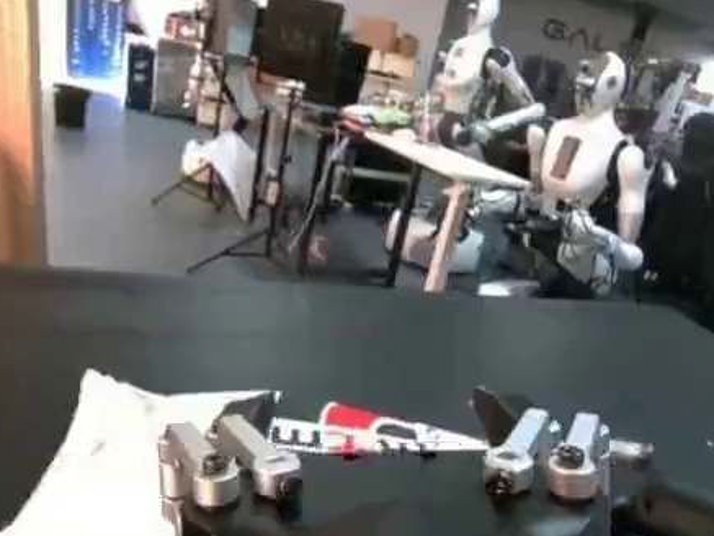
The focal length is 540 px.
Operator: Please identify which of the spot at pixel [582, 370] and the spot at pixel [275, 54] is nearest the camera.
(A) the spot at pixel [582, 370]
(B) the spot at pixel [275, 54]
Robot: (A) the spot at pixel [582, 370]
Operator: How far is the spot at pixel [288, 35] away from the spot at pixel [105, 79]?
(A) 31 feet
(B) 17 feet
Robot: (B) 17 feet
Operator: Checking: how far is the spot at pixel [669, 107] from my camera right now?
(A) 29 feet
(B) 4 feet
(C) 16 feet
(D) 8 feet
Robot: (D) 8 feet
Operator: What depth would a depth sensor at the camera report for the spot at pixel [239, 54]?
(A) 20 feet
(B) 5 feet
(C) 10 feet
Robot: (C) 10 feet
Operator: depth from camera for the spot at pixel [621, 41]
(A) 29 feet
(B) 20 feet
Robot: (B) 20 feet
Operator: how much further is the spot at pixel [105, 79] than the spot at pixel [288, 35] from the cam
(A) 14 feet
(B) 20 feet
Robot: (A) 14 feet
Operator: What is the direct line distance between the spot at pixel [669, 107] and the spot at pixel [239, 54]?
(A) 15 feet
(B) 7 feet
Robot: (B) 7 feet
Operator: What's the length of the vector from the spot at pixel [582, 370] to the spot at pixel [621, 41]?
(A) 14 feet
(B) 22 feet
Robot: (B) 22 feet
